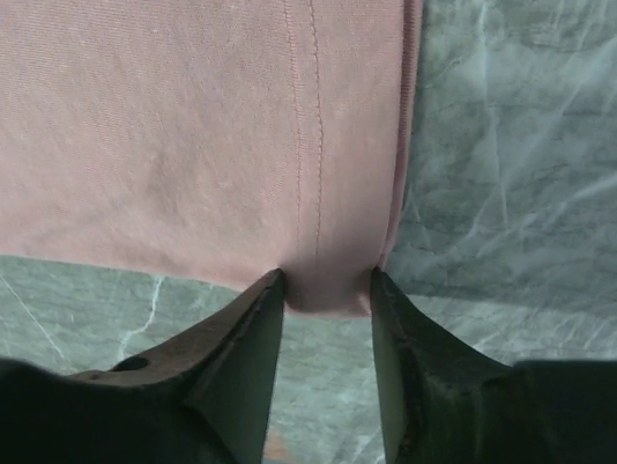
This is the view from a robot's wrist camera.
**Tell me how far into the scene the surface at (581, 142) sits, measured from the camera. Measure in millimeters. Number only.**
101

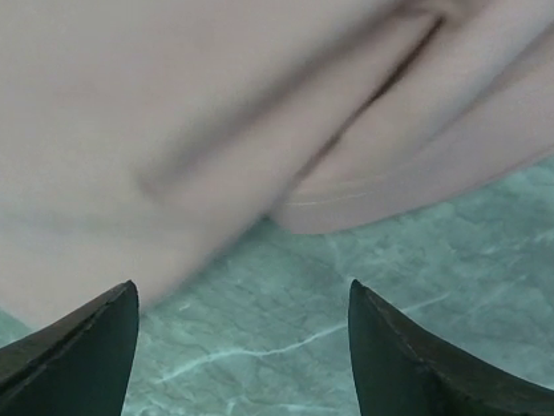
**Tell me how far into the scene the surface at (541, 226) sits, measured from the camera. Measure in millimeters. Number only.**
189

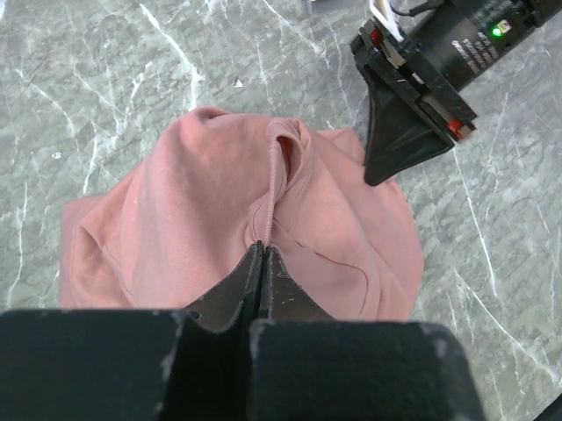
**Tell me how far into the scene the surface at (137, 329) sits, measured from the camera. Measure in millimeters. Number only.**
33

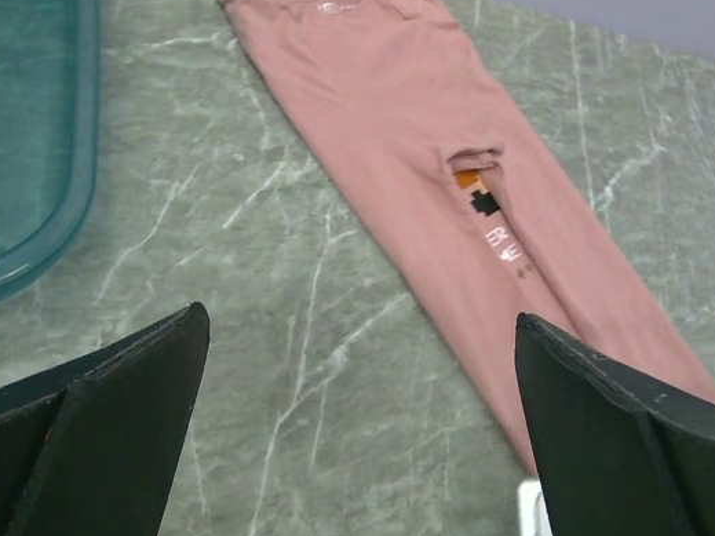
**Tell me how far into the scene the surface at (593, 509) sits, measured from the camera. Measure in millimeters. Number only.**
93

